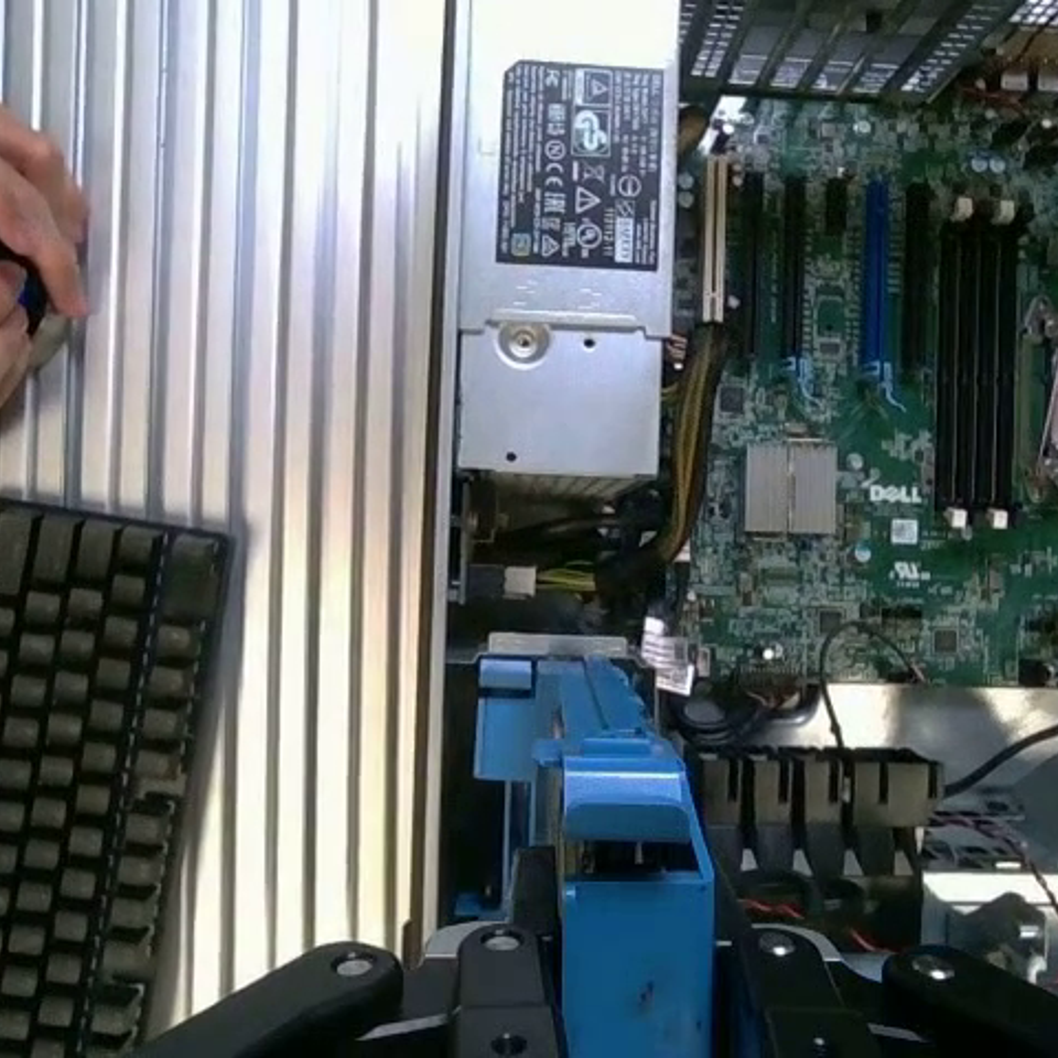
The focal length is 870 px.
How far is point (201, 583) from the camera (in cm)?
39.8
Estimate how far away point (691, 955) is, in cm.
10.4
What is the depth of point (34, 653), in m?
0.385
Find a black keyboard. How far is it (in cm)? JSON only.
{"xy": [76, 627], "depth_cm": 38.8}
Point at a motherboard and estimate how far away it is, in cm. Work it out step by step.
Pixel: (968, 461)
Opposite edges: (966, 98), (966, 684)
Apparent size = 684 - 98 = 586 px
Physical size: about 28.6 cm
Distance = focal length * physical size / apparent size = 870 * 28.6 / 586 = 42.5 cm
